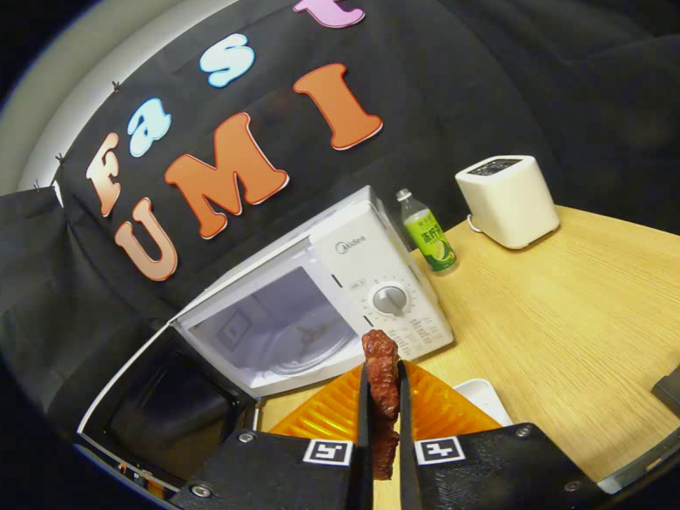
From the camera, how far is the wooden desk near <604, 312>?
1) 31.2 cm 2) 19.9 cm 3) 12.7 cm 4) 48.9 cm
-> 2
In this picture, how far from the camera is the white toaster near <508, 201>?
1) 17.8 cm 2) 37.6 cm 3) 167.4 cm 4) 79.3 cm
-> 2
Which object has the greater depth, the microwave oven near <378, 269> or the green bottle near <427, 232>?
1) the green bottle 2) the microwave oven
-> 1
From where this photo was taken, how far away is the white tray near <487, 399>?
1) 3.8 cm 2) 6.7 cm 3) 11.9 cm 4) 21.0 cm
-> 4
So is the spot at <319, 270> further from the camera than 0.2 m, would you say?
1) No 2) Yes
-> 2
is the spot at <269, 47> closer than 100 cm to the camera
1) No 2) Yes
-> 2
